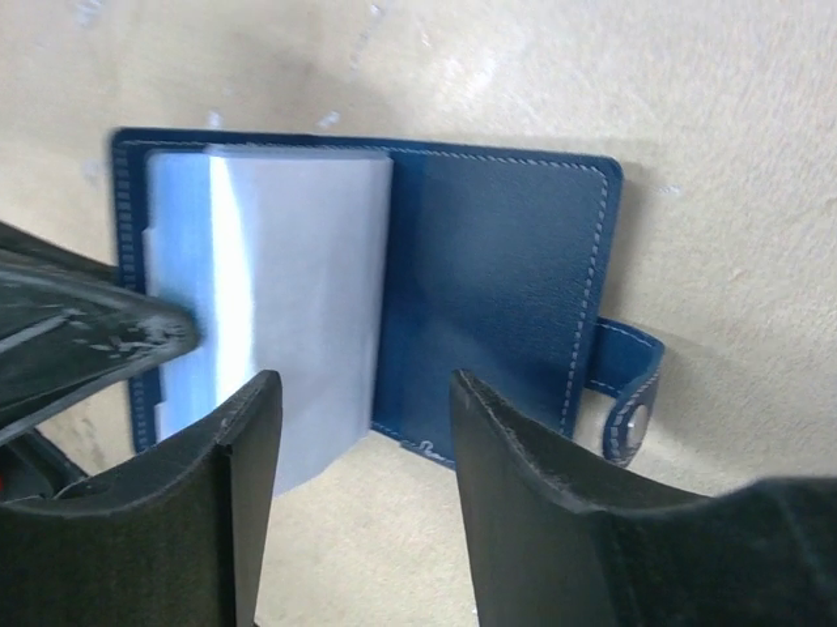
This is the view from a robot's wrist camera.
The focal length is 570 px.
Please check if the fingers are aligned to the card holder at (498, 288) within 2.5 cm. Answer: Nope
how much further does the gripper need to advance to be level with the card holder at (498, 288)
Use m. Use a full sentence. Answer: Along where the gripper points, the separation between its tips and the card holder at (498, 288) is 0.029 m.
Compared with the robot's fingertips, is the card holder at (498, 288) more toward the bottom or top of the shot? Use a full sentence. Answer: The card holder at (498, 288) is closer to the top edge than the robot's fingertips.
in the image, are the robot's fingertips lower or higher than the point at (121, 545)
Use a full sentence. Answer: The robot's fingertips are higher in the image.
